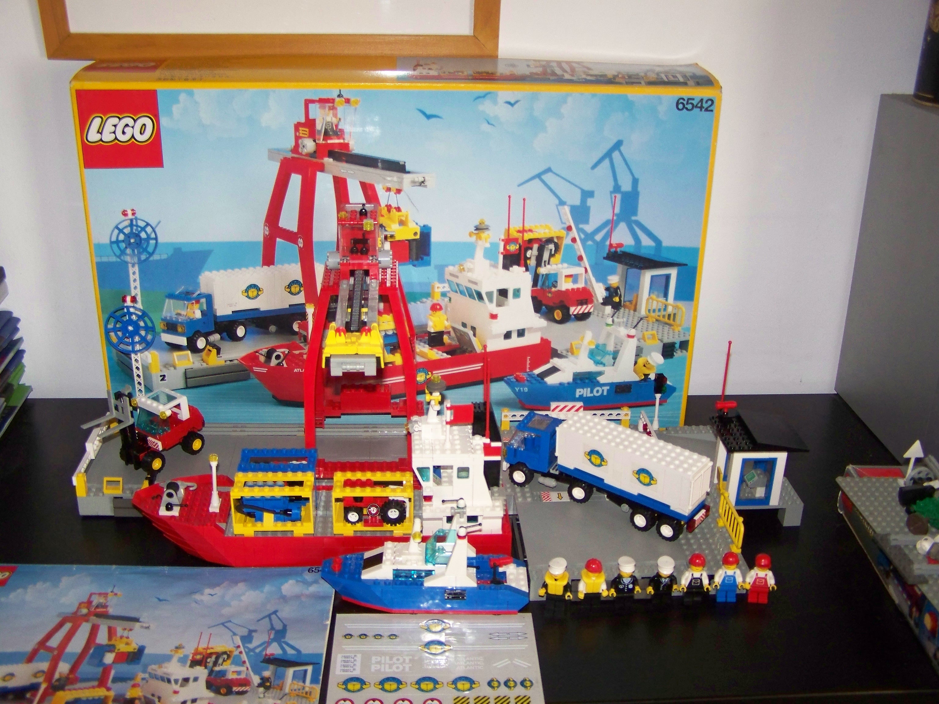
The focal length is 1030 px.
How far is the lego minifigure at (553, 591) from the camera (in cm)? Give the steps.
Opposite edges: (552, 558), (559, 618)
Physical size ~ 4.6 cm
Size in the image = sqrt((559 - 552)**2 + (618 - 558)**2) = 60 px
Distance = focal length * physical size / size in the image = 1030 * 4.6 / 60 = 79.0 cm
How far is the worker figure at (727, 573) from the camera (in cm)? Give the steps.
Opposite edges: (737, 553), (720, 602)
Physical size ~ 4.0 cm
Size in the image = sqrt((737 - 720)**2 + (602 - 553)**2) = 52 px
Distance = focal length * physical size / size in the image = 1030 * 4.0 / 52 = 79.2 cm
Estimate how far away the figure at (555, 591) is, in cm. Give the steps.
Opposite edges: (551, 558), (559, 618)
Physical size ~ 4.6 cm
Size in the image = sqrt((559 - 551)**2 + (618 - 558)**2) = 61 px
Distance = focal length * physical size / size in the image = 1030 * 4.6 / 61 = 77.7 cm
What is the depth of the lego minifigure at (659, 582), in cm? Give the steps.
Opposite edges: (673, 559), (654, 603)
Physical size ~ 3.7 cm
Size in the image = sqrt((673 - 654)**2 + (603 - 559)**2) = 48 px
Distance = focal length * physical size / size in the image = 1030 * 3.7 / 48 = 79.4 cm
